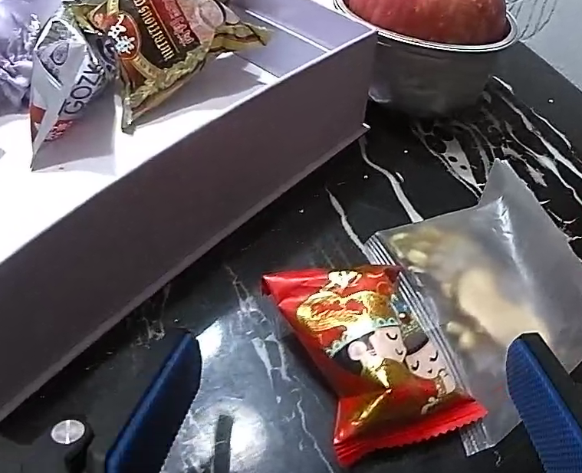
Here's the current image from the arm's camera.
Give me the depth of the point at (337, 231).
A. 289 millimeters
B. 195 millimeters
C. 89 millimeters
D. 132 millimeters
B
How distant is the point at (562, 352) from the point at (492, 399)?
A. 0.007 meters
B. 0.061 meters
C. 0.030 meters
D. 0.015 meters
C
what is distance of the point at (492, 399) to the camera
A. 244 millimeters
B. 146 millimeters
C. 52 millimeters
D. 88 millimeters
B
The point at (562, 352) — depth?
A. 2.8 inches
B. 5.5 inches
B
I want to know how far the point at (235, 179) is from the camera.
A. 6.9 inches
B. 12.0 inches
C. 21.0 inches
A
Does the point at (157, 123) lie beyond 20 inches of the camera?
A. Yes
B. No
B
